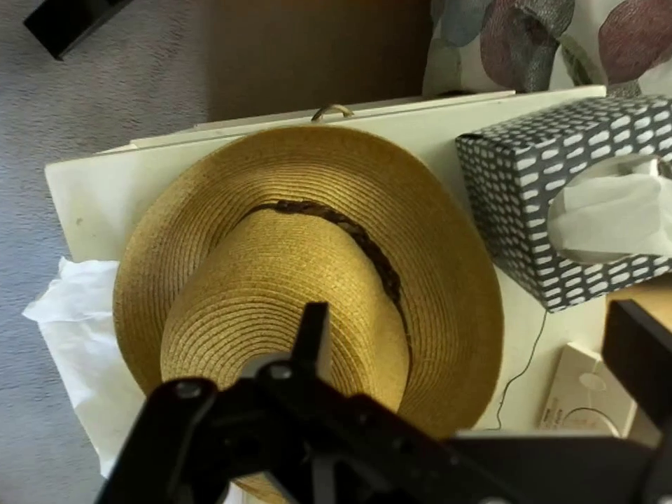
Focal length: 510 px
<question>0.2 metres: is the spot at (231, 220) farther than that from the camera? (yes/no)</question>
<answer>Yes.</answer>
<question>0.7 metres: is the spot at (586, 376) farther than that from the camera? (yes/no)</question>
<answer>No.</answer>
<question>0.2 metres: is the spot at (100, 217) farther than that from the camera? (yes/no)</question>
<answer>Yes.</answer>
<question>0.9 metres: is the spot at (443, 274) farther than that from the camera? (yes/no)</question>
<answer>No.</answer>
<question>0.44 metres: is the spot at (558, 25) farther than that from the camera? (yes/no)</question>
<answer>Yes.</answer>
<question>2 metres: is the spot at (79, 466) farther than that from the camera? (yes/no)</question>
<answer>No.</answer>
